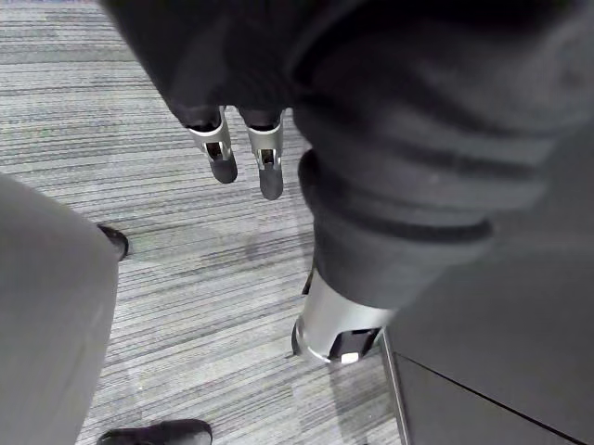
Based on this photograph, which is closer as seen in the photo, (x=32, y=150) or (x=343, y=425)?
(x=32, y=150)

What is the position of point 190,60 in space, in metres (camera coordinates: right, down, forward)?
(-0.028, -0.043, 0.070)

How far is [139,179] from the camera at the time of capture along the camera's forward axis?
1.751 feet

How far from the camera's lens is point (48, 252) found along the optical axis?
159 mm

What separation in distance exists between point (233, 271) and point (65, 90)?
17.91 inches

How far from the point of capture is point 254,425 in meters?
0.604

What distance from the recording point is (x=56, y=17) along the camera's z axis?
20.05 inches

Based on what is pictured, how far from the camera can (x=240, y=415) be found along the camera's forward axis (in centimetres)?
59.4

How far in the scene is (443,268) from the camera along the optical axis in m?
0.066

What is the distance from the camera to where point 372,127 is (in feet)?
0.171

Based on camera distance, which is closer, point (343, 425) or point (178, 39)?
point (178, 39)

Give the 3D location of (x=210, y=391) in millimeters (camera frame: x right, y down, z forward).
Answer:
(-192, 326, 572)

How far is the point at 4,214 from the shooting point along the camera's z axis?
14.4 centimetres

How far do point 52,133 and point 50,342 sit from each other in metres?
0.520

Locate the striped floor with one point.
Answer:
(166, 242)

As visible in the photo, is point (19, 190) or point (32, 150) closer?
point (19, 190)

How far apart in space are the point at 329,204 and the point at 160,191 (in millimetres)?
560

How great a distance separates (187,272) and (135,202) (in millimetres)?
162
